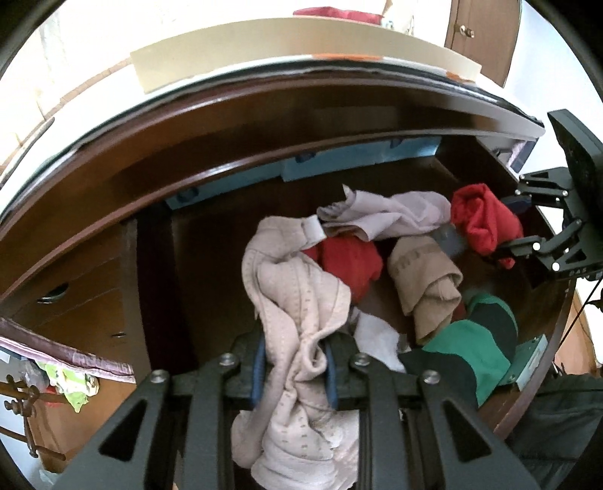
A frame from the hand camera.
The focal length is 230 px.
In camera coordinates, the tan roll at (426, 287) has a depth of 15.0 centimetres.
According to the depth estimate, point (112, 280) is 20.0 centimetres from the camera.
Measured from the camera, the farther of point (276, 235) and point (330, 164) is point (330, 164).
